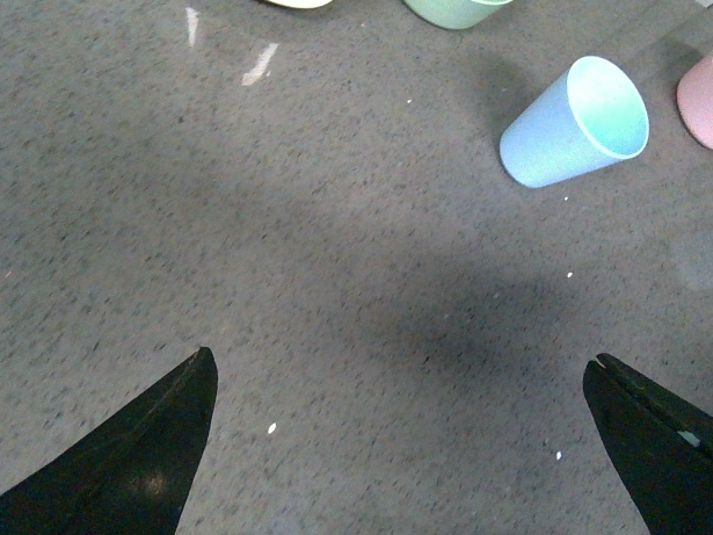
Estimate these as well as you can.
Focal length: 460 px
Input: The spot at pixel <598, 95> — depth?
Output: about 34.5 cm
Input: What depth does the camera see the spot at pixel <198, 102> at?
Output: about 27.7 cm
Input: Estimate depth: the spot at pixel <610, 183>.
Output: about 41.4 cm
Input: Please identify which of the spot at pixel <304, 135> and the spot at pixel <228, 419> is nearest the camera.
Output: the spot at pixel <228, 419>
